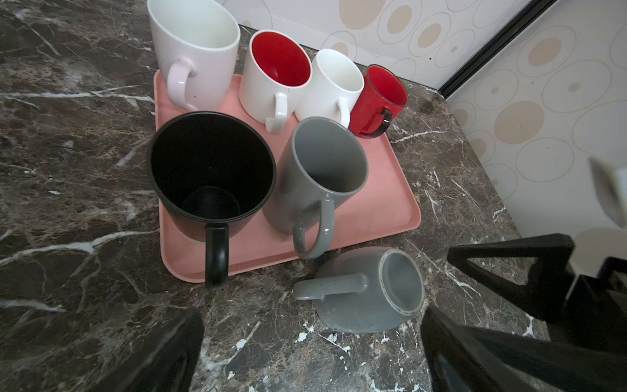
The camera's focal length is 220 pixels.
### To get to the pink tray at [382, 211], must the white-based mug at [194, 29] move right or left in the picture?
right

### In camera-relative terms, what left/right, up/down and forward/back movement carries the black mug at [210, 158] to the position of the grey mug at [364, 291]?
right 144 mm, down 112 mm and back 20 mm

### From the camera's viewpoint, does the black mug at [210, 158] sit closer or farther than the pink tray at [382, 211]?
closer

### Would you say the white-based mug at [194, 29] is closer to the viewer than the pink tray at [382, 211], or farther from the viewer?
closer

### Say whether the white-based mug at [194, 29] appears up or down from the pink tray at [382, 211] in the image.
up

